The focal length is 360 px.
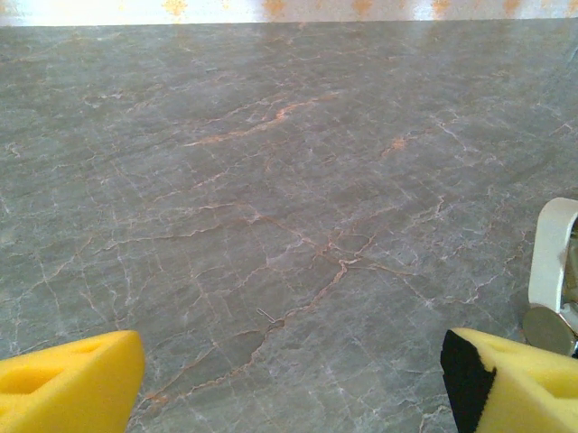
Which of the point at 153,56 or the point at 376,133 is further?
the point at 153,56

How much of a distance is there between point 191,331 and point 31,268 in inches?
4.11

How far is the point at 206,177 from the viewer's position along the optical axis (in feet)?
0.884

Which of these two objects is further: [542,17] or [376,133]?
[542,17]

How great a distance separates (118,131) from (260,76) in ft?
0.568

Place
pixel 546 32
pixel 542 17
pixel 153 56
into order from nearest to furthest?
pixel 153 56
pixel 546 32
pixel 542 17

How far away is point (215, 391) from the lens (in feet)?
0.531

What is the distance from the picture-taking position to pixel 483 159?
0.310 metres

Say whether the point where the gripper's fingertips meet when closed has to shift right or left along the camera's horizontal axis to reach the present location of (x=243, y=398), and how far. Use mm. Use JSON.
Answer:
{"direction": "left", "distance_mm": 20}

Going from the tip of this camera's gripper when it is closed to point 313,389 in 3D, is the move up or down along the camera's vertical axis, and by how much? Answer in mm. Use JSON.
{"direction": "down", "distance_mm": 46}

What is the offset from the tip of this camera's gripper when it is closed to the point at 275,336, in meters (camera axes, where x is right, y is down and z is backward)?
(-0.006, 0.027, -0.089)

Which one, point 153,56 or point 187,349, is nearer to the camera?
point 187,349

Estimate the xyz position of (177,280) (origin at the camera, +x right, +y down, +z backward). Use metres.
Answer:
(-0.061, 0.036, -0.203)

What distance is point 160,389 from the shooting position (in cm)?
16.1

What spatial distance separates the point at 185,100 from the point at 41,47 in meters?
0.226

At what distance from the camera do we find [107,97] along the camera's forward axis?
1.140ft

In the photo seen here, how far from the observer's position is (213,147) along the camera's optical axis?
0.298m

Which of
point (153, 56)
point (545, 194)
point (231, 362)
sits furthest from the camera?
point (153, 56)

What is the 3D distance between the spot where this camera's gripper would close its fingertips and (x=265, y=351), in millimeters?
90

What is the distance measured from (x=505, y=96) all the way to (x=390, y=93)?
13.7 cm

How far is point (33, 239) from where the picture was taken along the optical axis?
0.713ft

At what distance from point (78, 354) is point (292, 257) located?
0.497ft

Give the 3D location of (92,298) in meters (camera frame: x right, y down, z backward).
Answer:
(-0.104, 0.044, -0.192)

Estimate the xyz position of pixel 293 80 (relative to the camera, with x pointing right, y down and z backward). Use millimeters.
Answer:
(10, -153, -398)

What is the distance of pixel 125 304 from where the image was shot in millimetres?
191

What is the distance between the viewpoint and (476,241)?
239mm

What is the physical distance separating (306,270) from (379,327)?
0.173 ft
